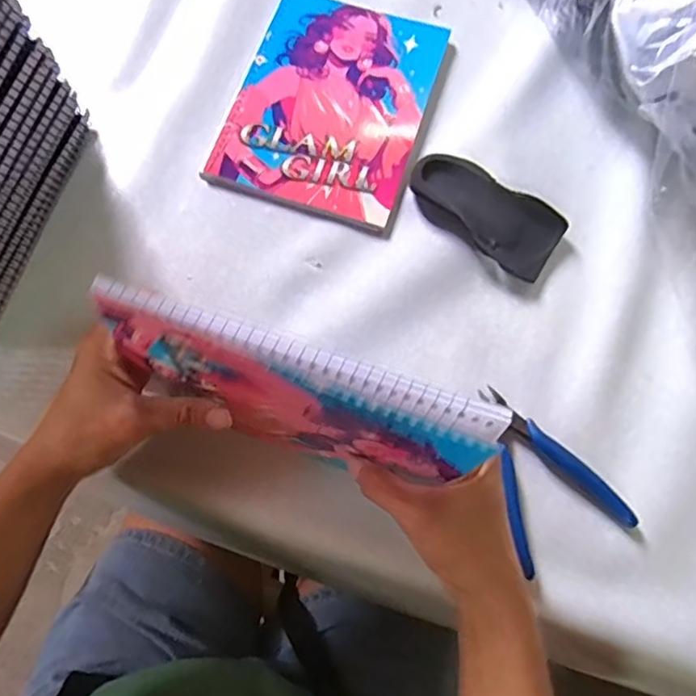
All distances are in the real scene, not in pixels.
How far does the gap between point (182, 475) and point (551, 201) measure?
0.345 m

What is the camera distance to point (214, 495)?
37.5 centimetres

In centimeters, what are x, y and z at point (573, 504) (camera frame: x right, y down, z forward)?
(14.8, 10.6, 39.8)

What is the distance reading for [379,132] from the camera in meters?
0.477

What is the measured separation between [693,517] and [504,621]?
18.1cm

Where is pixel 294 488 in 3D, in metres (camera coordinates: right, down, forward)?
(-0.037, 0.094, 0.377)

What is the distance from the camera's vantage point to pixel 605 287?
456 millimetres

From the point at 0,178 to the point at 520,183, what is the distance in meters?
0.373

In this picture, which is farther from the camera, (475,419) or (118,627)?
(118,627)

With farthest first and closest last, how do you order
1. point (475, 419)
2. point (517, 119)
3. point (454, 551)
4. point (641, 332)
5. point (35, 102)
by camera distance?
point (517, 119) → point (641, 332) → point (35, 102) → point (454, 551) → point (475, 419)

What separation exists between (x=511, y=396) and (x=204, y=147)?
0.300 metres

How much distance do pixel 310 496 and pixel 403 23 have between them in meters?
0.398

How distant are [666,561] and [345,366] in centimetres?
27.4

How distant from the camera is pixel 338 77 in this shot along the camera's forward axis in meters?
0.492

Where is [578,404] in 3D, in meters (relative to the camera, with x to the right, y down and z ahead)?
(0.158, 0.042, 0.422)

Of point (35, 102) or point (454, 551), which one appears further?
point (35, 102)

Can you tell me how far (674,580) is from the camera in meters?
0.385

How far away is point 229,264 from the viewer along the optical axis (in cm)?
43.2

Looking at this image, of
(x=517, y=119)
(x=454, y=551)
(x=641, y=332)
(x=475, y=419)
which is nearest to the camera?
(x=475, y=419)

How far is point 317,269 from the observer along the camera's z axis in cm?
43.7

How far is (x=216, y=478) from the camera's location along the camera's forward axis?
374 millimetres

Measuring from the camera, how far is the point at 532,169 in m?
0.482
